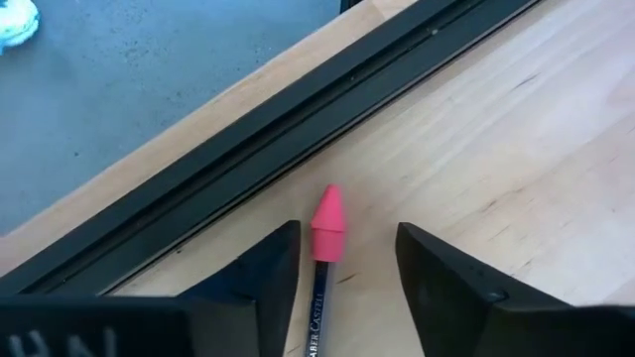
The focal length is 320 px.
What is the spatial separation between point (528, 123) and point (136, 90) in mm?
1045

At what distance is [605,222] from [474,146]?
0.175 ft

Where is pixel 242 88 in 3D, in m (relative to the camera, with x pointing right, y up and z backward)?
(-0.028, 0.033, -0.113)

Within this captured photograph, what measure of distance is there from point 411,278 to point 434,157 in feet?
0.144

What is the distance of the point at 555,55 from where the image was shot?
115mm

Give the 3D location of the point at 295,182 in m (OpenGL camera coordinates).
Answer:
(-0.009, 0.000, -0.111)

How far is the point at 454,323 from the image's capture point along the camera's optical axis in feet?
0.225

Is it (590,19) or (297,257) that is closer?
(297,257)

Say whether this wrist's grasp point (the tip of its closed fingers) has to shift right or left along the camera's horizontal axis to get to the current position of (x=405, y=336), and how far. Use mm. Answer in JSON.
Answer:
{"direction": "right", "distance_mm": 19}

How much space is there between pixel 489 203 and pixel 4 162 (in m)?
1.213

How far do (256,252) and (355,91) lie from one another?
5.9cm

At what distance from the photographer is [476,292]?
61 millimetres

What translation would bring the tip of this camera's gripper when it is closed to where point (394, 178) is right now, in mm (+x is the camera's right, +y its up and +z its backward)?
(16, 20, -2)

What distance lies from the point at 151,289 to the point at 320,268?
0.058 m

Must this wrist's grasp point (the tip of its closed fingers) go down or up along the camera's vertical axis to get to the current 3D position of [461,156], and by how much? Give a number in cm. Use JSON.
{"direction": "up", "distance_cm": 2.8}

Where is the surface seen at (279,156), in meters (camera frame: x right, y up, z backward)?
(-0.013, 0.008, -0.102)

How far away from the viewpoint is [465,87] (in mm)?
114

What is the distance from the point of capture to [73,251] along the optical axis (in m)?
0.096

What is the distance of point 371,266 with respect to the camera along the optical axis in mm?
110

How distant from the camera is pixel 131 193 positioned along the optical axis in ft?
0.318

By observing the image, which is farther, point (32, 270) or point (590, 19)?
point (590, 19)

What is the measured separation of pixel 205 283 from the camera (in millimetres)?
65

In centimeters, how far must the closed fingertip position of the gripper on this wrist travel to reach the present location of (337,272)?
1.2

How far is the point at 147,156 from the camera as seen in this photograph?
0.370 feet
